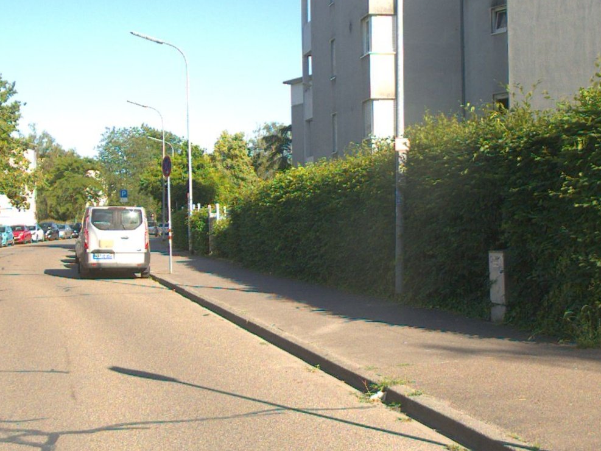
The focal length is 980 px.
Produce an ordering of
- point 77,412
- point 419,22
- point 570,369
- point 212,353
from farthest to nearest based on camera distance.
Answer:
1. point 419,22
2. point 212,353
3. point 570,369
4. point 77,412

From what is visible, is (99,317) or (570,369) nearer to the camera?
(570,369)

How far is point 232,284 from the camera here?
2170 cm

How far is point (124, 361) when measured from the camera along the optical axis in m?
10.8

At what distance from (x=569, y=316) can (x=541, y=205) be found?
64.4 inches

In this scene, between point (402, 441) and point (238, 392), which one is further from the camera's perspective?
point (238, 392)

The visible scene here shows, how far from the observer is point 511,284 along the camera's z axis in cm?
1268

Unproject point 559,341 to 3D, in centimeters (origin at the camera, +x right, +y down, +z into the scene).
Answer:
(278, 119, 1070)

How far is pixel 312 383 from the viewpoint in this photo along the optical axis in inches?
368

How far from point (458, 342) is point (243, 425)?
13.7ft

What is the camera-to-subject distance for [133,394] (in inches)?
342

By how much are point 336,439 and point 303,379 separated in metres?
2.75

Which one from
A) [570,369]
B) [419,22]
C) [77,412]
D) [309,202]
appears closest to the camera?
[77,412]

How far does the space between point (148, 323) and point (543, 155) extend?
21.3 ft

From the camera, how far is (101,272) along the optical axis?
30178 mm

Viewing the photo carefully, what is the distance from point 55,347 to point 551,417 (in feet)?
23.5

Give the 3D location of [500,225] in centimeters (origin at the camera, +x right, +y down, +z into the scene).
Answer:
(269, -1, 1333)

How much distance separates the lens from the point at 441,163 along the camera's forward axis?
49.3ft

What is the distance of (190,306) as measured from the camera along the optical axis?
17967 millimetres

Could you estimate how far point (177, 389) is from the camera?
9.17 metres

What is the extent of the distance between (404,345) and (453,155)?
448 centimetres

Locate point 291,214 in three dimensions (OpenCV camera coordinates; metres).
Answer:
(-0.22, -0.26, 23.96)

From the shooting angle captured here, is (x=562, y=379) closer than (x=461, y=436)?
No
